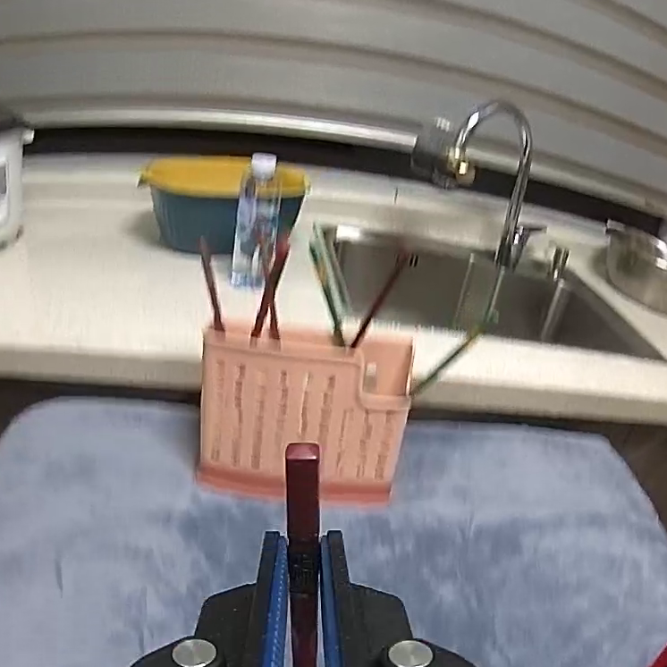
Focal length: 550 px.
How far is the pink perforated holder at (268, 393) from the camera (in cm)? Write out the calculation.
True size ~ 17.9 cm
Edge pixels: (202, 405), (405, 420)
Size in pixels = sqrt((405 - 202)**2 + (420 - 405)**2) = 204 px
Depth = focal length * true size / size in pixels = 550 * 17.9 / 204 = 48.3 cm
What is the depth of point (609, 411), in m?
0.670
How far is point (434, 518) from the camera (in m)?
0.494
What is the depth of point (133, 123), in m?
0.983
